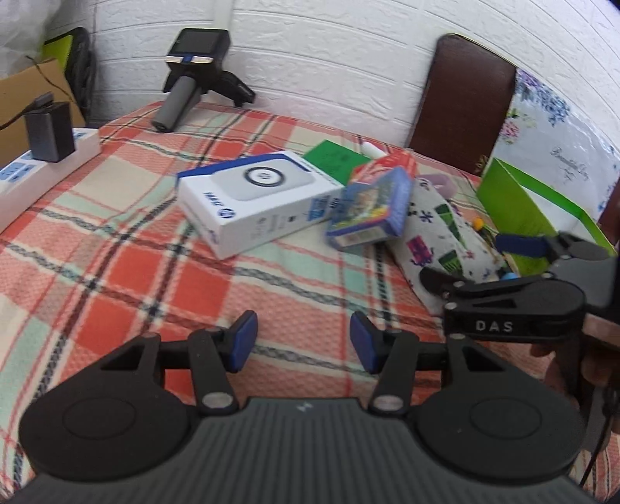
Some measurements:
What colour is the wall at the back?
The wall at the back is white.
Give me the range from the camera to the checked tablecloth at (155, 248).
178 millimetres
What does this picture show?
A black gripper with blue-tipped fingers faces a plaid-covered surface with boxes, a patterned cloth item and other objects on it, and another gripper device reaches in from the right.
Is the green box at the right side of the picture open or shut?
Open at the top.
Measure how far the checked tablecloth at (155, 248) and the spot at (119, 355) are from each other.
118 millimetres
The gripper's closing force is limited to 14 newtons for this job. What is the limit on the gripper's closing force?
The closing force is limited to 14 newtons.
